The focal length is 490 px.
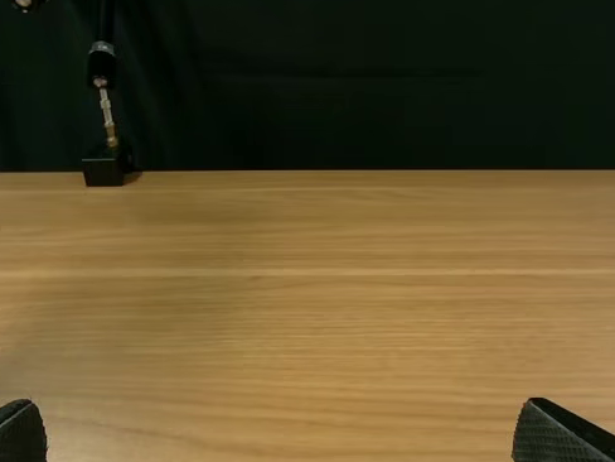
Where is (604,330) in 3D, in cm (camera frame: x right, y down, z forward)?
(21.3, 7.2, 36.2)

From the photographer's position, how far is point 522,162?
73.4 centimetres

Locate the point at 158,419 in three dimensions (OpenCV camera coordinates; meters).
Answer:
(-0.088, 0.112, 0.280)

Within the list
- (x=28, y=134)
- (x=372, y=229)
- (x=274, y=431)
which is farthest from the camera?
(x=28, y=134)

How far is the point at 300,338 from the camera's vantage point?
0.347 meters

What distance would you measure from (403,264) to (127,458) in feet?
0.894

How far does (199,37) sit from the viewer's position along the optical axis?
649 mm

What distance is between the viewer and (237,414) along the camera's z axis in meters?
0.285

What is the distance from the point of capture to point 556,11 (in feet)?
2.096

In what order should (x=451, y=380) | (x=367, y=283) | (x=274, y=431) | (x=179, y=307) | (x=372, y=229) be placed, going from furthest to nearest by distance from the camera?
(x=372, y=229)
(x=367, y=283)
(x=179, y=307)
(x=451, y=380)
(x=274, y=431)

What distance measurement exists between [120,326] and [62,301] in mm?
65

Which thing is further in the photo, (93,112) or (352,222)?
(93,112)

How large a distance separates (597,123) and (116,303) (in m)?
0.677

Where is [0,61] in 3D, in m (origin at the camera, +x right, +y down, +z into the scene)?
(-0.424, -0.235, 0.652)

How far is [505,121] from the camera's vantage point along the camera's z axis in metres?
0.706

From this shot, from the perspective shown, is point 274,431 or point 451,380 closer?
point 274,431

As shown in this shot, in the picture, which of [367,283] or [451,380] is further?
[367,283]

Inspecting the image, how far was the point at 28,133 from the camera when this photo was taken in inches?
27.53

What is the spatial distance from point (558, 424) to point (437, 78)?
655 millimetres

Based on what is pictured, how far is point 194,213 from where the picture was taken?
51.7 cm

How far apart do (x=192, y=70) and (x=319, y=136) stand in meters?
0.200

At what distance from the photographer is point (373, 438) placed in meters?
0.274

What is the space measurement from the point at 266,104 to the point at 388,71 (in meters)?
0.171
